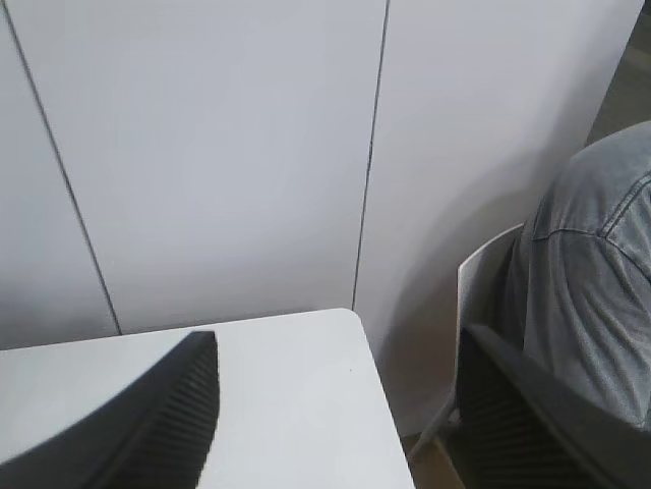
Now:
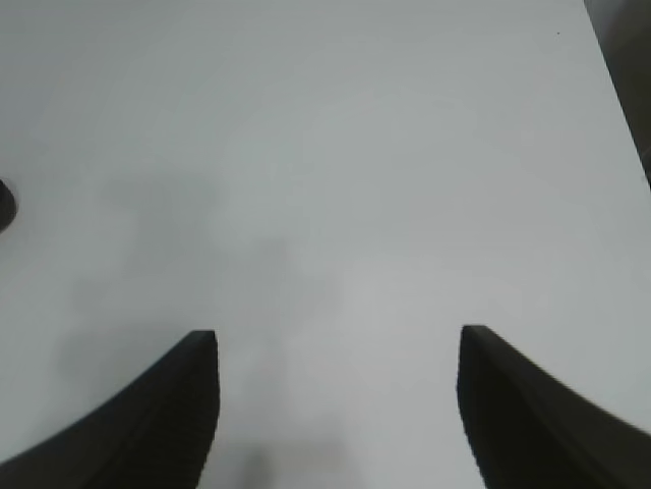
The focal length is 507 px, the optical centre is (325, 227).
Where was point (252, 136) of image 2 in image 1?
out of view
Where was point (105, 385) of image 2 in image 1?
out of view
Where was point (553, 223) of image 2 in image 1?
out of view
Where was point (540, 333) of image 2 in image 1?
out of view
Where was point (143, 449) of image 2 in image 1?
on the gripper
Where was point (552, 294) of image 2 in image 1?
out of view
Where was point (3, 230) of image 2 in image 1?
out of view
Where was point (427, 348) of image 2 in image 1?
out of view
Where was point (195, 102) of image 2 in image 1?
out of view
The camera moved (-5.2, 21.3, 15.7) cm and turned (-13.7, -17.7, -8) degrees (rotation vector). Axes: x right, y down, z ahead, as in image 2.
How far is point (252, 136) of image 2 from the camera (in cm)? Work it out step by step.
Match in image 1: out of view, so can't triangulate
Estimated depth ≈ 46.0 cm
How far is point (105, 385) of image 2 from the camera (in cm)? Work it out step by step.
Match in image 1: out of view, so can't triangulate
Estimated depth ≈ 34.6 cm
